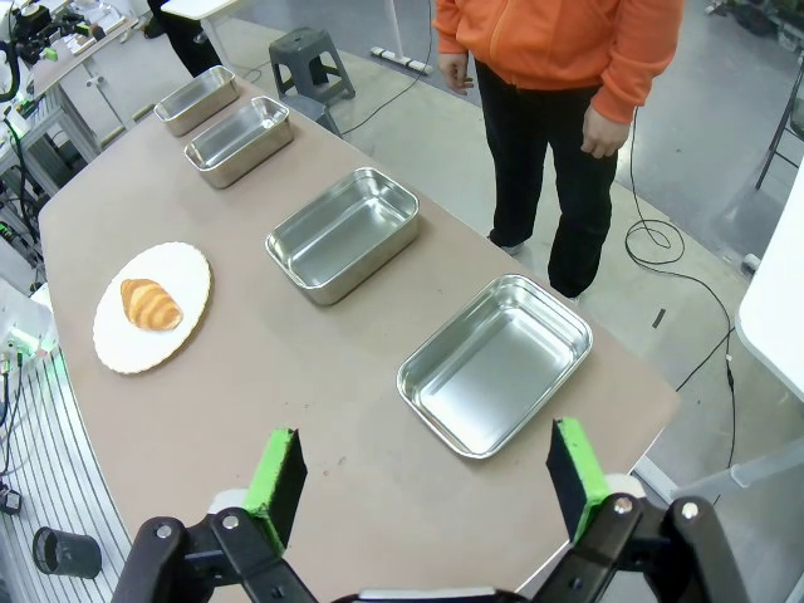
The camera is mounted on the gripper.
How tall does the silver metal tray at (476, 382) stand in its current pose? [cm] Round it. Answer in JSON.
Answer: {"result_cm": 4}
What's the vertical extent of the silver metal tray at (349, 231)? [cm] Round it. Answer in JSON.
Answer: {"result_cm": 5}
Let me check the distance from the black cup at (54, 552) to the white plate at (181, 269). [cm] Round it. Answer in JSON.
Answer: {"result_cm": 52}
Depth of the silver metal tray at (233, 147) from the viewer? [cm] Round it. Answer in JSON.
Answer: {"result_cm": 77}
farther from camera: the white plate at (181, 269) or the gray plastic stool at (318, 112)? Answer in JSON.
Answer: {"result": "gray plastic stool"}
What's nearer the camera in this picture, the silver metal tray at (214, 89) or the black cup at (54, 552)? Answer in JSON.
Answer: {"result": "black cup"}
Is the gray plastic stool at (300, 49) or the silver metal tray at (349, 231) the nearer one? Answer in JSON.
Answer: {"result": "silver metal tray"}
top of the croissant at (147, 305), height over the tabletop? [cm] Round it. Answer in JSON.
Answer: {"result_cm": 4}
